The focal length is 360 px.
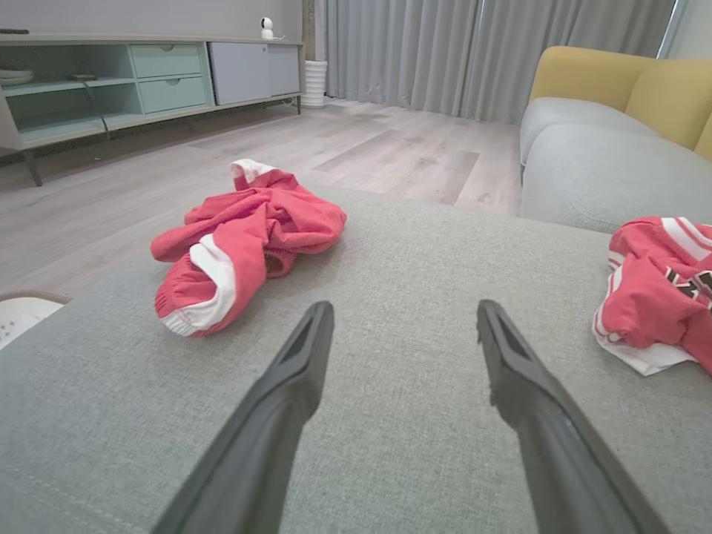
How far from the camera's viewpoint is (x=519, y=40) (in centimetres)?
300.9

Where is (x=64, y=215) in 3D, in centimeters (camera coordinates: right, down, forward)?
(-95.0, -16.8, 128.7)

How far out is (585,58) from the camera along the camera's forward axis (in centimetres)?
224.0

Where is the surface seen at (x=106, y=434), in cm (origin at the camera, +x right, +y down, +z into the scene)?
(-14.6, 9.9, 22.3)

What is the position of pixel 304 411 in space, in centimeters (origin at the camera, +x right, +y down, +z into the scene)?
(-1.1, 3.3, 8.2)

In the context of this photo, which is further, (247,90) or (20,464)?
(247,90)

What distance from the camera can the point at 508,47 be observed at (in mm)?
3069

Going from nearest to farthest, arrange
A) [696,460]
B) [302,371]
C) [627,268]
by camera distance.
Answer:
1. [302,371]
2. [696,460]
3. [627,268]

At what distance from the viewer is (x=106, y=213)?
4.299ft

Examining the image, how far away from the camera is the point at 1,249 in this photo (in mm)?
1097

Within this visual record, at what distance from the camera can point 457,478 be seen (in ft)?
0.602

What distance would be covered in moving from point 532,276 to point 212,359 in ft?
0.906

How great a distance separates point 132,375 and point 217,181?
147.9 centimetres

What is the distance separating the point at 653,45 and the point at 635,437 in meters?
3.829

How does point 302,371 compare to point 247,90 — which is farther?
point 247,90

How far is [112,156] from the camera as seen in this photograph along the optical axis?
73.16 inches

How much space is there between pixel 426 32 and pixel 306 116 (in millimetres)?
1465

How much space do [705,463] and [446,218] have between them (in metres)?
0.343

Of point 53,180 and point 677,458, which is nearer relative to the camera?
point 677,458

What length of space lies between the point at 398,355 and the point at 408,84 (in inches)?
150.02

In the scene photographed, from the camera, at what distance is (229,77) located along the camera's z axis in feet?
7.191

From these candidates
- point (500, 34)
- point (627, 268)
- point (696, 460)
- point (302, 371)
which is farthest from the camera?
point (500, 34)

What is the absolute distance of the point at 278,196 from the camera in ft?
1.082
